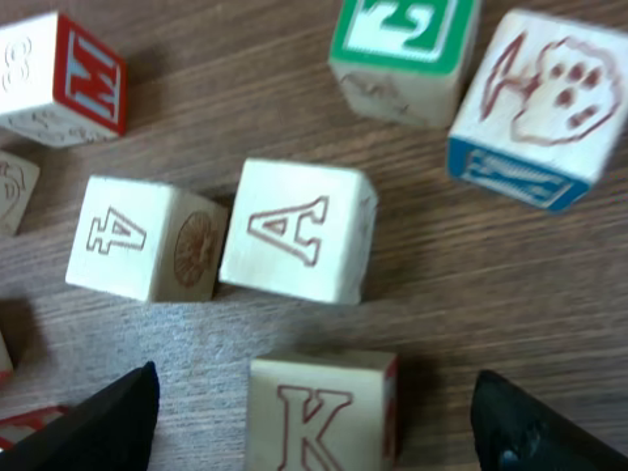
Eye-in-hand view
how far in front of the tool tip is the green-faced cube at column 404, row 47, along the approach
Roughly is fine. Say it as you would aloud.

three centimetres

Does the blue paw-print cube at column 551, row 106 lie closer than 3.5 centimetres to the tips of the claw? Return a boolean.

false

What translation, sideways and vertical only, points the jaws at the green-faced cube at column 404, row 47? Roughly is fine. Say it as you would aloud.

right by two centimetres, then up by seven centimetres

